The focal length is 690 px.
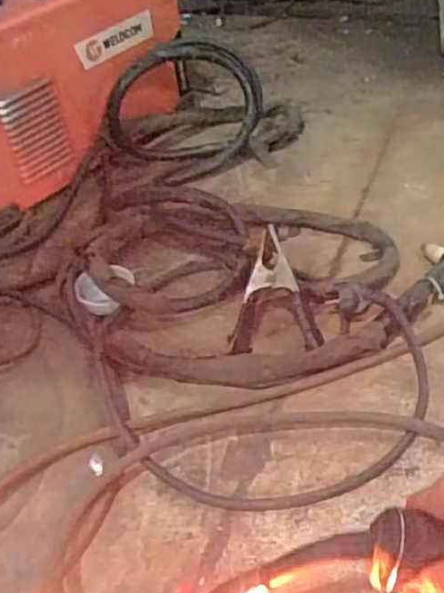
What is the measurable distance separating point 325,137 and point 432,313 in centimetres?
43.0

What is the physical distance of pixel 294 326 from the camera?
744 millimetres

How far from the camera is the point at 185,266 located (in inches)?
33.42

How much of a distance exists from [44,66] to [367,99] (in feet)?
1.751

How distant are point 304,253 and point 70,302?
0.291 meters

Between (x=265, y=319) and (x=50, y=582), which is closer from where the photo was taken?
(x=50, y=582)

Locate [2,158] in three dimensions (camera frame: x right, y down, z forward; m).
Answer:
(-0.280, -0.176, 0.912)

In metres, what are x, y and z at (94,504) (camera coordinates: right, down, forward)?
(-0.107, 0.177, 0.585)

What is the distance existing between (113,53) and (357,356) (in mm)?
572

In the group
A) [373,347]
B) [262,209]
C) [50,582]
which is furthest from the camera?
[262,209]

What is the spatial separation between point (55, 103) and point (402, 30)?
27.53 inches

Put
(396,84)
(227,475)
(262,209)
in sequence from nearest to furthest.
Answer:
(227,475), (262,209), (396,84)

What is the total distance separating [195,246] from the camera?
866mm

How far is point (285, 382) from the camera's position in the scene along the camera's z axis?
0.676m

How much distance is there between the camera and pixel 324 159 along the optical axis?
1.015 meters

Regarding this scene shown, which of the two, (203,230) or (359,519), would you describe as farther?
(203,230)

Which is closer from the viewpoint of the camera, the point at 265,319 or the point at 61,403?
the point at 61,403

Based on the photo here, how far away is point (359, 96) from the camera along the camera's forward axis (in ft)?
3.829

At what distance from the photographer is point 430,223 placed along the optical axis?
861 mm

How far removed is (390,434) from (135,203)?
1.520 feet

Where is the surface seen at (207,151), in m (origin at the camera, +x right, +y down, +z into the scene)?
(-0.019, -0.214, 1.035)

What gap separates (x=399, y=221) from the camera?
34.27 inches

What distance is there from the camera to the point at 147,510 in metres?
0.597
